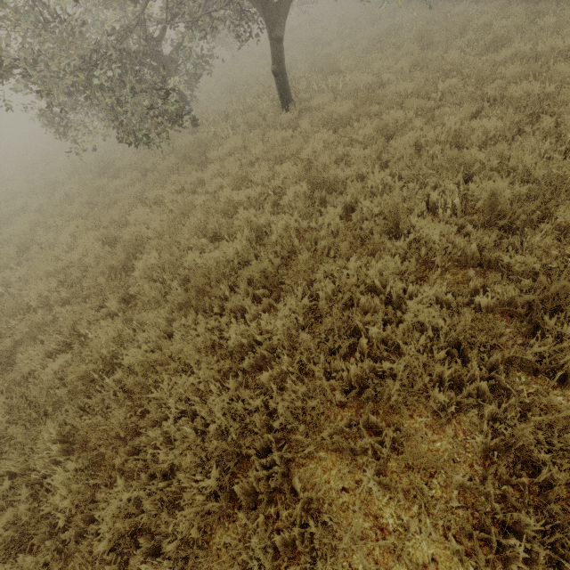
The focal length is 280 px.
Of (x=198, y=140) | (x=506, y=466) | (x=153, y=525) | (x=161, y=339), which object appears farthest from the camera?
(x=198, y=140)

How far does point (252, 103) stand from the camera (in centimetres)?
1144

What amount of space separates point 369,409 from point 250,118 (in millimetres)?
9437

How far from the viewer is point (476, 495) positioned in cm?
228

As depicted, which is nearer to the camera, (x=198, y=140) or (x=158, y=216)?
(x=158, y=216)

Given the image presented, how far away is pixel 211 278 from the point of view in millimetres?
4391

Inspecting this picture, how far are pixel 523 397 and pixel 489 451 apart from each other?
0.62 meters

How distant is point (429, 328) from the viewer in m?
2.89

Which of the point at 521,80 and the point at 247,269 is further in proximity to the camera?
the point at 521,80

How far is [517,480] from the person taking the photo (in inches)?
84.1

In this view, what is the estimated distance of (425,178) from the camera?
4727mm

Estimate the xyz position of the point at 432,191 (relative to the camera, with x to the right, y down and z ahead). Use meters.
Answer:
(2.36, -1.50, 4.55)

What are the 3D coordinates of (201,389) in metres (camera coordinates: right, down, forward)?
(-0.91, 1.15, 3.13)

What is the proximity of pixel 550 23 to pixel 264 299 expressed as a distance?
1042 centimetres

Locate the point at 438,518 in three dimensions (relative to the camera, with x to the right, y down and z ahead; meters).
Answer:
(1.22, 1.85, 2.26)

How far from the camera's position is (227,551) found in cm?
253

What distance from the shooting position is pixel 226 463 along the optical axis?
267 centimetres

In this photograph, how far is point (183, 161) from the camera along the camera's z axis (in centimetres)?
918

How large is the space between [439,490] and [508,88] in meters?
6.51

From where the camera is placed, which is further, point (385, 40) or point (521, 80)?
point (385, 40)

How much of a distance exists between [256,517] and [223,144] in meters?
9.43

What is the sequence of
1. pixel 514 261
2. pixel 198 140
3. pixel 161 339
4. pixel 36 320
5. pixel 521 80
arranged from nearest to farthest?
pixel 514 261 → pixel 161 339 → pixel 36 320 → pixel 521 80 → pixel 198 140

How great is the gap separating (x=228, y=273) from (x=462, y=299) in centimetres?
320
